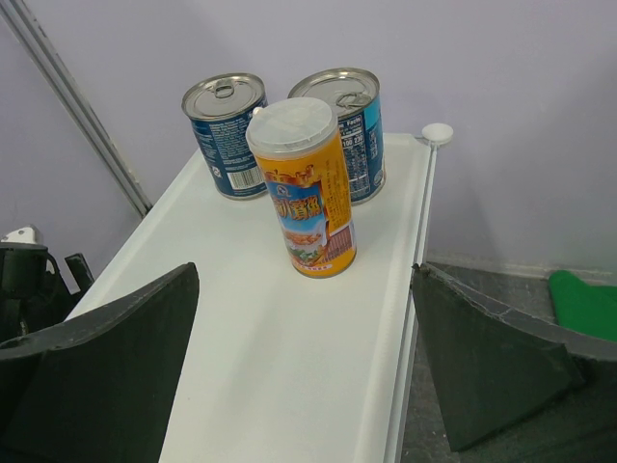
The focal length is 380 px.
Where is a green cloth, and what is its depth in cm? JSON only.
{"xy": [585, 308], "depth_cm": 55.8}
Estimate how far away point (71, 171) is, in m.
0.778
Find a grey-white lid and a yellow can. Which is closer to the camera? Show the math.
Grey-white lid: pixel (219, 96), depth: about 38.3 cm
Yellow can: pixel (292, 134), depth: about 25.1 cm
Depths: 25.1 < 38.3
Answer: yellow can
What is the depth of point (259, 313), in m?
0.326
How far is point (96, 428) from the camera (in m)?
0.081
